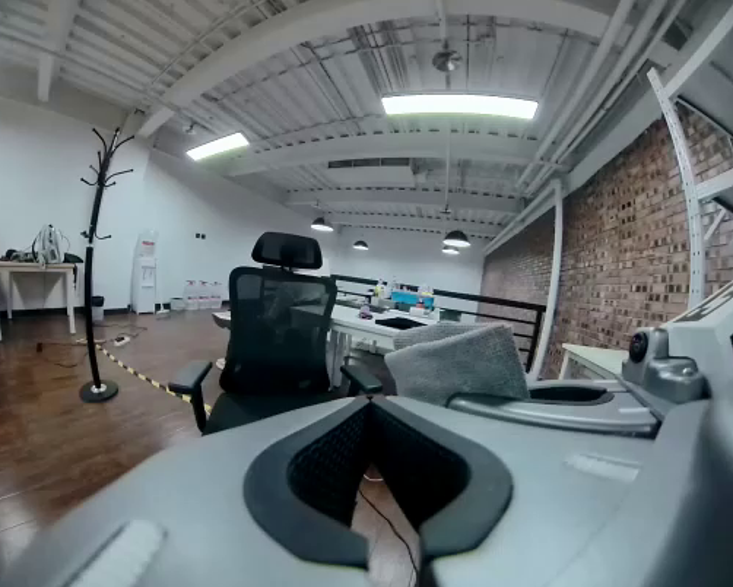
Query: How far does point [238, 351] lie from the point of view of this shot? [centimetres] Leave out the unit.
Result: 84.8
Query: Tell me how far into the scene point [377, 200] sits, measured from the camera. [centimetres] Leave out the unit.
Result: 461.4
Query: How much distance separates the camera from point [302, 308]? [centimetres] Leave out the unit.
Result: 103.2
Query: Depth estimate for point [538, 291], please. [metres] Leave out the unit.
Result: 2.850
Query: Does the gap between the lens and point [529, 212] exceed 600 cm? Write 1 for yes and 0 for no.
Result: 0
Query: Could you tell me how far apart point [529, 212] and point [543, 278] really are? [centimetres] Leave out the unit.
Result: 130.1
